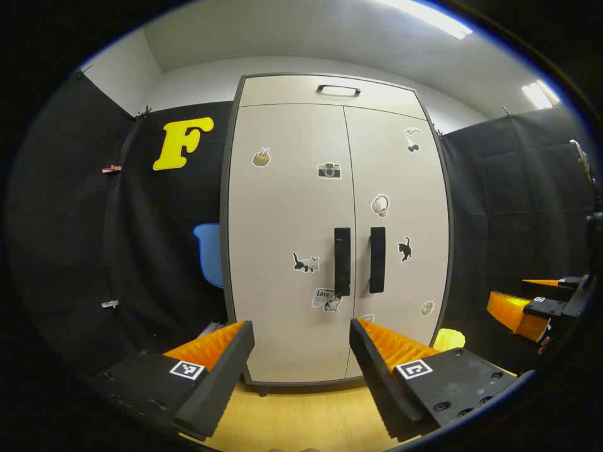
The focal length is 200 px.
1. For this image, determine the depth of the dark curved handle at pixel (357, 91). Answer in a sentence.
It's about 16.7 inches away.
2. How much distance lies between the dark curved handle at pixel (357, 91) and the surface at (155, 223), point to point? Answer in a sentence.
They're about 37.2 inches apart.
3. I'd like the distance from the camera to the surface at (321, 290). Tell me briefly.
15.4 inches from the camera.
